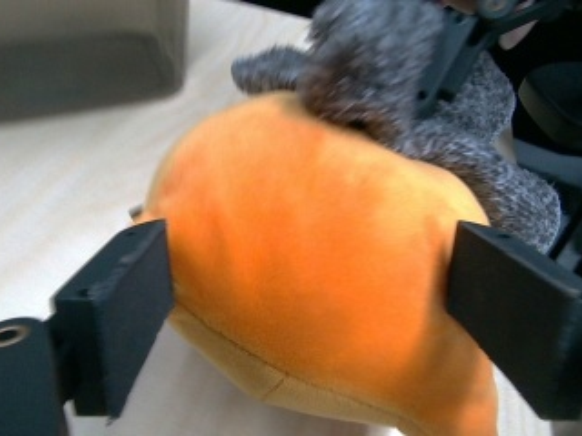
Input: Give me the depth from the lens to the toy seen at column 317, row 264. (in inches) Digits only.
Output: 3.5
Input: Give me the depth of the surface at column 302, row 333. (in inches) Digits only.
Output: 3.5
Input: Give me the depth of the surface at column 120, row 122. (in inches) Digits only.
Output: 10.9
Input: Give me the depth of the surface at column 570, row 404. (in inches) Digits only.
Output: 2.7
